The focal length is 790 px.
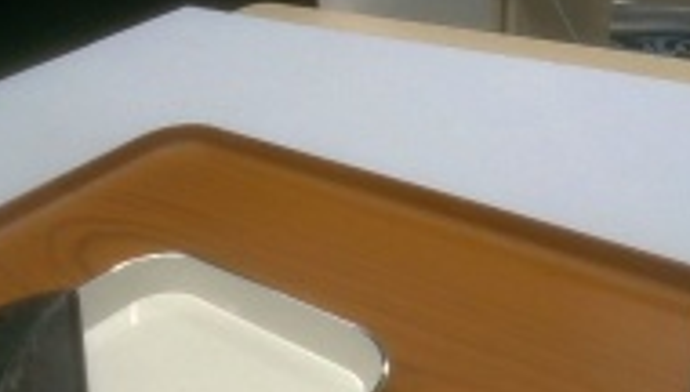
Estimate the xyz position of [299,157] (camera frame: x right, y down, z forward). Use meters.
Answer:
(-0.027, -0.021, 0.463)

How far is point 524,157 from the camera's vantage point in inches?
18.05

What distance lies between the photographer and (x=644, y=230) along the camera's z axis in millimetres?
384

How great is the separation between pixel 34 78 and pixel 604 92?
0.439 m

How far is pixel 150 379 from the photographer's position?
314mm

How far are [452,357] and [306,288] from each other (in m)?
0.081

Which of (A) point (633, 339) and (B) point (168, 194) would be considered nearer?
(A) point (633, 339)

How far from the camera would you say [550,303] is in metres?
0.337

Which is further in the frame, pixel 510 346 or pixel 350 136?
pixel 350 136

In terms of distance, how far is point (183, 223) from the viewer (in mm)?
422

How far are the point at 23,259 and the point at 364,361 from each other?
206mm

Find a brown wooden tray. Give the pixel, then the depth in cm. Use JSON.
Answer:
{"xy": [564, 386], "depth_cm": 29.3}

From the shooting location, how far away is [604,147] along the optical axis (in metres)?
0.462

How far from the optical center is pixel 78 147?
52.6 cm

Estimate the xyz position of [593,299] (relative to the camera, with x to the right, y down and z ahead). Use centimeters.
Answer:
(10.6, 4.5, 33.9)

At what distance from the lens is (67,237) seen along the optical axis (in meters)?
0.420

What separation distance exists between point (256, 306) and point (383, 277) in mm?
63

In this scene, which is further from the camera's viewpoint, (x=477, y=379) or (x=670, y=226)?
(x=670, y=226)
